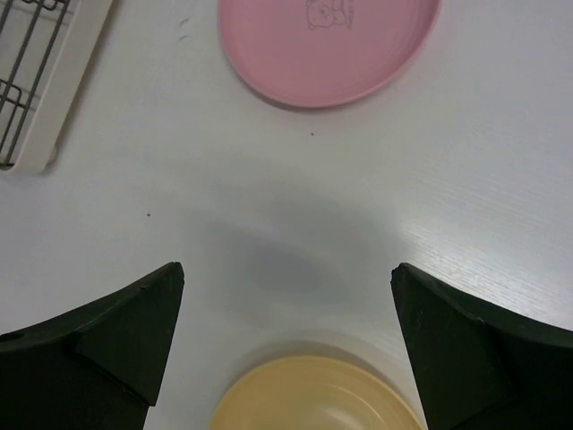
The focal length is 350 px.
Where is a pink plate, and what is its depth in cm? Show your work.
Position in the image: (307, 53)
Edge pixels: (226, 53), (414, 53)
Size in the image = 414 − 226 = 188 px
True size ≈ 17.2 cm
Depth = focal length × true size ÷ size in the image = 350 × 17.2 ÷ 188 = 32.0 cm
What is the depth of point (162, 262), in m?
0.352
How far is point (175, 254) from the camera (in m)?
0.349
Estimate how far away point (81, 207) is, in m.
0.379
